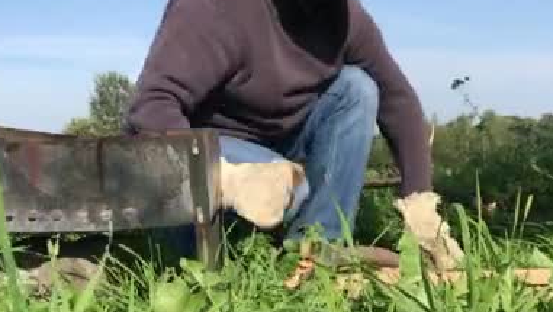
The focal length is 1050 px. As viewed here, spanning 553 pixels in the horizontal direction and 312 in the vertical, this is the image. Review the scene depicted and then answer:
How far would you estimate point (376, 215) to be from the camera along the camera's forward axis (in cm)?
435

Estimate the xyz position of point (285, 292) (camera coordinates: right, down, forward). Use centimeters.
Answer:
(2, 27, 206)

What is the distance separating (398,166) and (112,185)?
4.51ft

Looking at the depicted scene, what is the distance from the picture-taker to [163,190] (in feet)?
7.45

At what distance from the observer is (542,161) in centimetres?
542

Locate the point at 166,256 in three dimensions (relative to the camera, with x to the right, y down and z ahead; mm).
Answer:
(-274, 249, 2588)

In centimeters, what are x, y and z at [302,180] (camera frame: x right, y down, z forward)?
(7, 7, 282)

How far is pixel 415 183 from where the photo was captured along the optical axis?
131 inches

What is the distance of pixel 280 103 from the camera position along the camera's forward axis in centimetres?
321

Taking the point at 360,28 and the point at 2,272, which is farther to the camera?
the point at 360,28

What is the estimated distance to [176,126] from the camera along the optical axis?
2.70 metres

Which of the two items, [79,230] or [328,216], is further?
[328,216]

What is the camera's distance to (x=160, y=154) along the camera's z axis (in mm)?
2258

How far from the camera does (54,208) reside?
7.41ft

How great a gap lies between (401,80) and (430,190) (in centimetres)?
38

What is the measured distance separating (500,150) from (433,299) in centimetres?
540

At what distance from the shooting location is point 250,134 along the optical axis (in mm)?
3271

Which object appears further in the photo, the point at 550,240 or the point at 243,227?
the point at 243,227

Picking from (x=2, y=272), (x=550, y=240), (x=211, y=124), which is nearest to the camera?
(x=2, y=272)

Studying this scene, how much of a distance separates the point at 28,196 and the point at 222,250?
1.64ft

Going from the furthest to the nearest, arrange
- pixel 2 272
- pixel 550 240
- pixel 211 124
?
pixel 211 124 → pixel 550 240 → pixel 2 272

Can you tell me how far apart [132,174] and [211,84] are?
74 centimetres

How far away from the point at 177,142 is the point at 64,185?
0.26 m
